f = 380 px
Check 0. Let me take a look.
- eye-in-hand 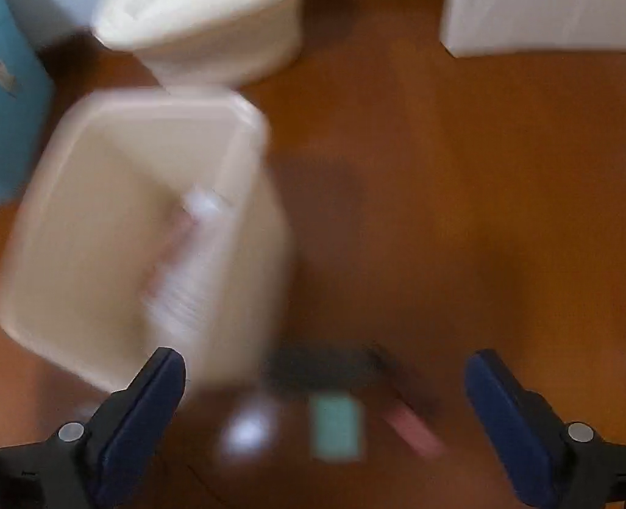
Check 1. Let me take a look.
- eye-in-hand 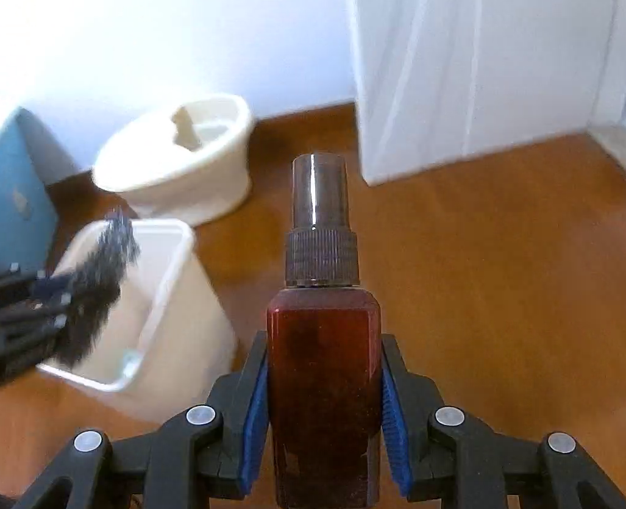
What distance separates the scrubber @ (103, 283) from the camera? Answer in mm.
241
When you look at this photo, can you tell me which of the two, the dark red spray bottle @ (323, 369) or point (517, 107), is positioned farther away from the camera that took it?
point (517, 107)
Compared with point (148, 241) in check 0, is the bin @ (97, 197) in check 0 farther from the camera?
No.
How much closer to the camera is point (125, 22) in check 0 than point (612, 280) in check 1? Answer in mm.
104
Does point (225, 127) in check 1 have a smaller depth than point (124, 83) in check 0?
No.
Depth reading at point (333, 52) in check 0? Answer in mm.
632
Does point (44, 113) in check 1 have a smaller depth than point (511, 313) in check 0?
No.
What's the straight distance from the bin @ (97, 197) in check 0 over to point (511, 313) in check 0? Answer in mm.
534
